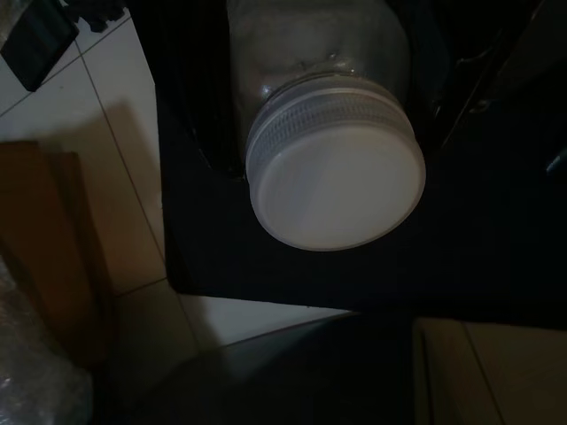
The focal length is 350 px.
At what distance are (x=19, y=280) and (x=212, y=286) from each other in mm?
374

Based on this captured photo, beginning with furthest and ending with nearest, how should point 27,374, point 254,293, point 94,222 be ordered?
point 94,222, point 254,293, point 27,374

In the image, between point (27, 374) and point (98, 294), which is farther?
point (98, 294)

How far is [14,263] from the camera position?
61.3cm

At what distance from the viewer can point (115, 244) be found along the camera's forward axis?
912 mm

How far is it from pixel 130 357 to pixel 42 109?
2.333ft

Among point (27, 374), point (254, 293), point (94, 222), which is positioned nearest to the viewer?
point (27, 374)

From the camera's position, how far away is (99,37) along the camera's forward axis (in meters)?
0.85

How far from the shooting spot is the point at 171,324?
88.7 cm

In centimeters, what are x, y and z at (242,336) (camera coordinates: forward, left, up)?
(82.8, 9.8, -27.3)

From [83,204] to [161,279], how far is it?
0.948 ft

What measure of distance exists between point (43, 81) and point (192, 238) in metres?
0.60

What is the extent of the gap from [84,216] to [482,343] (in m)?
0.95

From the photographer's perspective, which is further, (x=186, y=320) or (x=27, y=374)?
(x=186, y=320)

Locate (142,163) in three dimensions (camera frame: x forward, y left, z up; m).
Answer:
(0.861, 0.348, 0.140)

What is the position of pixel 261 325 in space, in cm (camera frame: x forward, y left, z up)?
(80.9, 5.1, -24.2)

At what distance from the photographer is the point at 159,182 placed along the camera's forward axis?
852mm

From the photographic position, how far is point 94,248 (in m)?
0.89

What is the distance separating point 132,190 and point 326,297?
1.781 feet

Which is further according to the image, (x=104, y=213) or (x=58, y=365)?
(x=104, y=213)

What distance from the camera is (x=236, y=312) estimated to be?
0.83m

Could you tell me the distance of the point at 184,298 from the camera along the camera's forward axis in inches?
34.02

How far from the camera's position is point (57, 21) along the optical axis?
863mm
